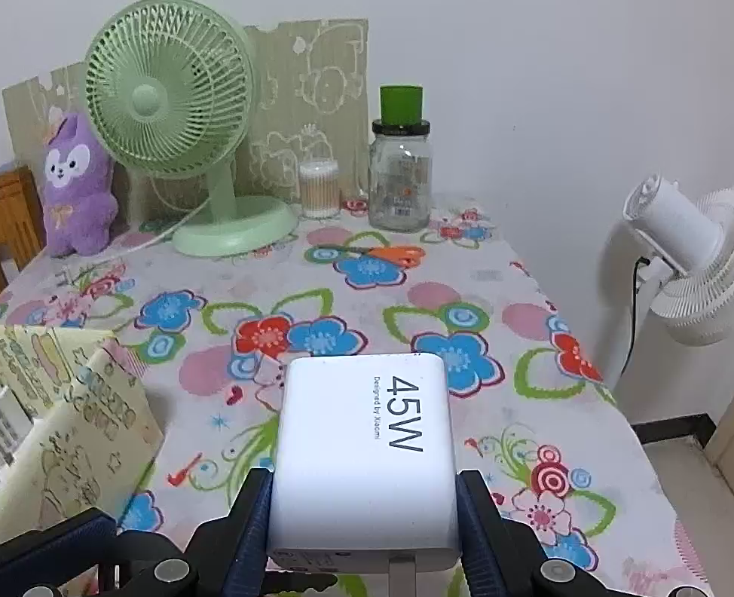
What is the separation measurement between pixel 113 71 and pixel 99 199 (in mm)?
231

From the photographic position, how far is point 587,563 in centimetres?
21.2

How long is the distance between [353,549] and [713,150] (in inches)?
37.75

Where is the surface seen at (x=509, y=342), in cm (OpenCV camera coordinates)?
(12.6, 3.7, 39.4)

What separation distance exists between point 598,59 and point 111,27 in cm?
67.7

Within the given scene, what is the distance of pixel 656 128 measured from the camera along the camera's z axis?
0.67m

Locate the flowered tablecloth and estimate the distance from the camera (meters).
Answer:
[444,315], 0.431 meters

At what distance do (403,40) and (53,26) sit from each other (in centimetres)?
53.8

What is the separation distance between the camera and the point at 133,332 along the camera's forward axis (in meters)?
0.42

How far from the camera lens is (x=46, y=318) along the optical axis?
45.2 cm

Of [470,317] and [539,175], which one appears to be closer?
[470,317]

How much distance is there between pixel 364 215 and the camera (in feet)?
2.12

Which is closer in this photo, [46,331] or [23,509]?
[23,509]

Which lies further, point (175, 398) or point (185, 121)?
point (185, 121)

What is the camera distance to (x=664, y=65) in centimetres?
60.3

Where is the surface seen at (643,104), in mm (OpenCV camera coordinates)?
(464, -349, 643)

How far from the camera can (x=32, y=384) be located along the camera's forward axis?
277mm

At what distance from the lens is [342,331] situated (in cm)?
41.0
